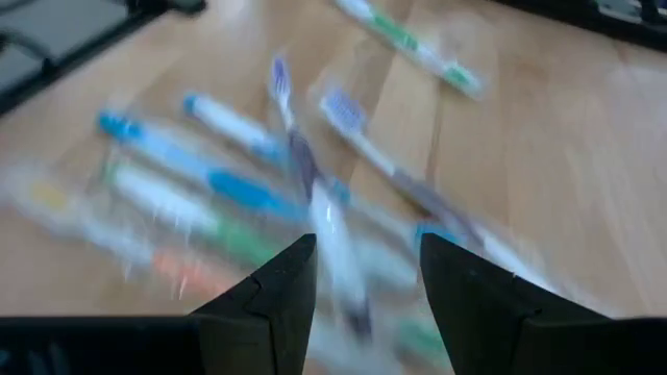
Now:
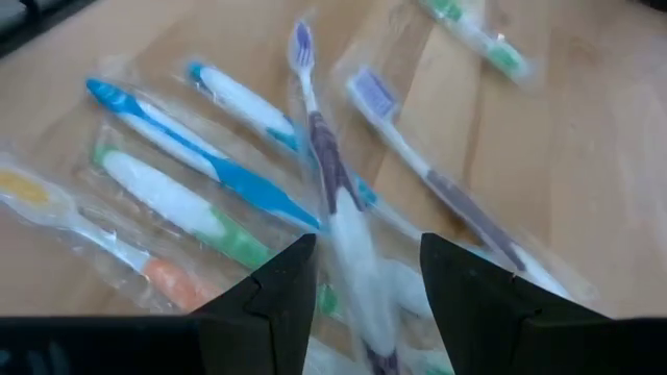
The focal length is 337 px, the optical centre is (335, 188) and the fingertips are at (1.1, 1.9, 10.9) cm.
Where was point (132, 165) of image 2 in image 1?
[138, 180]
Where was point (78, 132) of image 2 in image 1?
[91, 157]
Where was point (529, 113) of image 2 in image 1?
[483, 120]
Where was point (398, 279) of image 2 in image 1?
[371, 254]
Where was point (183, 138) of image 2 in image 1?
[181, 156]
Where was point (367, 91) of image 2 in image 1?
[337, 109]
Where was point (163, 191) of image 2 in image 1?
[165, 198]
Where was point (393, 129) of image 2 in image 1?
[362, 139]
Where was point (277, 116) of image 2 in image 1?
[261, 134]
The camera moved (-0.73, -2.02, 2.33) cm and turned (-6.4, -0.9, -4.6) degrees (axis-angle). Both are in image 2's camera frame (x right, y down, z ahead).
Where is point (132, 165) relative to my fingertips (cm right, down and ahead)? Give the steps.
Same point in image 1: (138, 180)
Lens distortion: small
Corrected for the turn = (138, 180) rotated by (6.4, 0.9, 4.6) degrees = (146, 127)
Parallax in y = 127 − 165 = -38 px
Pixels from centre = 127 − 188 = -61 px
Depth = (focal length × move down − pixels from centre × move ahead) / parallax = (337 × (-2.02) − (-61) × 2.33) / (-38) = (-680.74 − (-142.13)) / (-38) = -538.61 / (-38) = 14.2 cm
Right of the camera = (x − centre x) × depth / focal length = (132 − 335) × 14.2 / 337 = -8.6 cm
Down from the camera = (y − centre y) × depth / focal length = (165 − 188) × 14.2 / 337 = -1.0 cm
Offset = (right, down, depth) − fingertips = (-8.6, -1.0, 14.2) − (1.1, 1.9, 10.9) = (-9.7, -2.9, 3.3) cm
Would closing now pinch that exact spot? no
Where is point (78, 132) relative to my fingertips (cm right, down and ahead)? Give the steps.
Same point in image 1: (91, 157)
Lens distortion: small
Corrected for the turn = (91, 157) rotated by (6.4, 0.9, 4.6) degrees = (99, 99)
Parallax in y = 99 − 132 = -33 px
Pixels from centre = 99 − 188 = -89 px
Depth = (focal length × move down − pixels from centre × move ahead) / parallax = (337 × (-2.02) − (-89) × 2.33) / (-33) = (-680.74 − (-207.37)) / (-33) = -473.37 / (-33) = 14.3 cm
Right of the camera = (x − centre x) × depth / focal length = (78 − 335) × 14.3 / 337 = -10.9 cm
Down from the camera = (y − centre y) × depth / focal length = (132 − 188) × 14.3 / 337 = -2.4 cm
Offset = (right, down, depth) − fingertips = (-10.9, -2.4, 14.3) − (1.1, 1.9, 10.9) = (-12.0, -4.3, 3.4) cm
Would closing now pinch that exact spot? no
